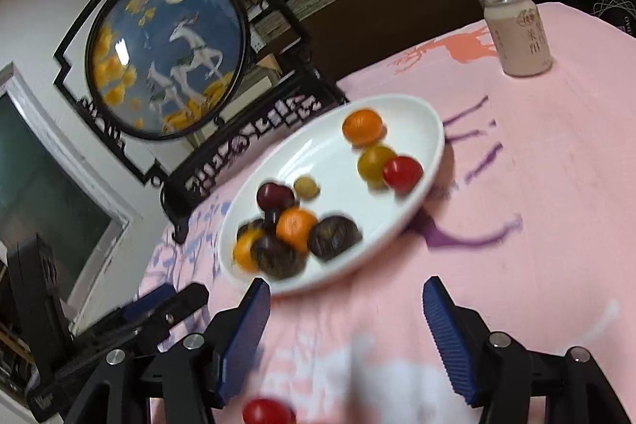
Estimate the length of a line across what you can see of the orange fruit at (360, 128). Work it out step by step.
Real size ≈ 4.3 cm
Edges: (345, 136), (381, 118)
Apparent size = √((381 − 345)² + (136 − 118)²) = 40 px
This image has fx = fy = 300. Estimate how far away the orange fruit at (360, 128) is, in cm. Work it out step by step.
Depth = focal length × real size ÷ apparent size = 300 × 4.3 ÷ 40 = 32.2 cm
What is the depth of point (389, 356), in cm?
15.9
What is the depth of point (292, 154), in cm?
37.9
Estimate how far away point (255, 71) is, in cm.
110.7
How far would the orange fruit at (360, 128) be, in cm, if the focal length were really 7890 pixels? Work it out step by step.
Depth = focal length × real size ÷ apparent size = 7890 × 4.3 ÷ 40 = 848.2 cm
